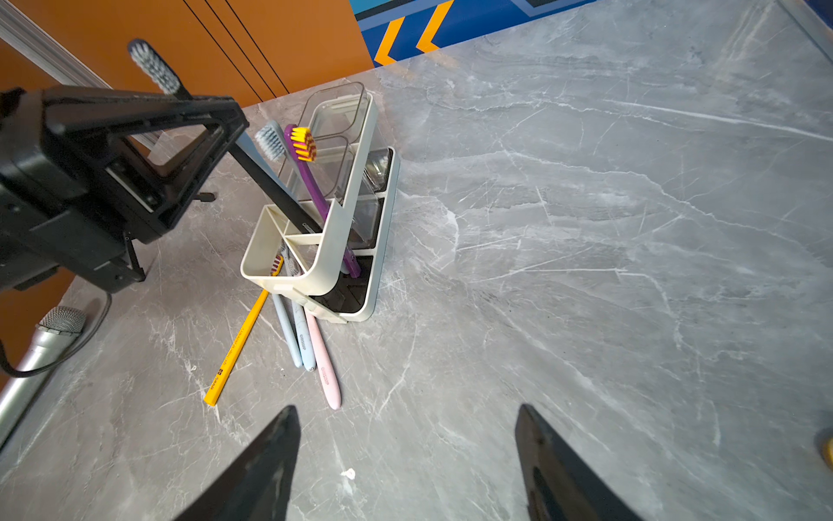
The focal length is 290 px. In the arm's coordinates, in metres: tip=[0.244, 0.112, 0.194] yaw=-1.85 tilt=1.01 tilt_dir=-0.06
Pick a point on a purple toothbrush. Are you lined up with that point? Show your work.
Purple toothbrush: pixel (306, 171)
Spot straight below the gripper: (479, 428)
Gap right in the picture ≈ -0.088 m
Gap up in the picture ≈ 0.151 m
Picture right, in the arm's axes = (cos(yaw), sin(yaw)) = (cos(-1.85), sin(-1.85)) = (-0.276, -0.961)
Picture up, in the arm's axes = (-sin(yaw), cos(yaw)) = (0.961, -0.276)
Move = gap right × picture right + gap up × picture up = -0.088 × (-0.276, -0.961) + 0.151 × (0.961, -0.276) = (0.169, 0.043) m
Goal = tip + move = (0.244, 0.112) + (0.169, 0.043) = (0.413, 0.155) m
Length of the move = √(0.169² + 0.043²) = 0.174 m
Lined up (within 0.02 m)? 0.174 ≥ 0.02, so no
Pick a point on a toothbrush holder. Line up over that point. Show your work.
Toothbrush holder: pixel (336, 235)
Spot straight below the gripper: (479, 428)
Gap right in the picture ≈ -0.095 m
Gap up in the picture ≈ 0.135 m
Picture right, in the arm's axes = (cos(yaw), sin(yaw)) = (cos(-1.85), sin(-1.85)) = (-0.276, -0.961)
Picture up, in the arm's axes = (-sin(yaw), cos(yaw)) = (0.961, -0.276)
Move = gap right × picture right + gap up × picture up = -0.095 × (-0.276, -0.961) + 0.135 × (0.961, -0.276) = (0.156, 0.054) m
Goal = tip + move = (0.244, 0.112) + (0.156, 0.054) = (0.400, 0.166) m
Length of the move = √(0.156² + 0.054²) = 0.165 m
Lined up before moving (within 0.02 m)? 0.165 ≥ 0.02, so no
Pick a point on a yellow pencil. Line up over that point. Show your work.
Yellow pencil: pixel (240, 343)
Spot straight below the gripper: (479, 428)
Gap right in the picture ≈ -0.276 m
Gap up in the picture ≈ 0.082 m
Picture right, in the arm's axes = (cos(yaw), sin(yaw)) = (cos(-1.85), sin(-1.85)) = (-0.276, -0.961)
Picture up, in the arm's axes = (-sin(yaw), cos(yaw)) = (0.961, -0.276)
Move = gap right × picture right + gap up × picture up = -0.276 × (-0.276, -0.961) + 0.082 × (0.961, -0.276) = (0.155, 0.243) m
Goal = tip + move = (0.244, 0.112) + (0.155, 0.243) = (0.399, 0.355) m
Length of the move = √(0.155² + 0.243²) = 0.288 m
Lined up before moving (within 0.02 m)? 0.288 ≥ 0.02, so no
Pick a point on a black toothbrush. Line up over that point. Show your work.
Black toothbrush: pixel (270, 186)
Spot straight below the gripper: (479, 428)
Gap right in the picture ≈ -0.121 m
Gap up in the picture ≈ 0.147 m
Picture right, in the arm's axes = (cos(yaw), sin(yaw)) = (cos(-1.85), sin(-1.85)) = (-0.276, -0.961)
Picture up, in the arm's axes = (-sin(yaw), cos(yaw)) = (0.961, -0.276)
Move = gap right × picture right + gap up × picture up = -0.121 × (-0.276, -0.961) + 0.147 × (0.961, -0.276) = (0.175, 0.076) m
Goal = tip + move = (0.244, 0.112) + (0.175, 0.076) = (0.419, 0.188) m
Length of the move = √(0.175² + 0.076²) = 0.191 m
Lined up before moving (within 0.02 m)? 0.191 ≥ 0.02, so no
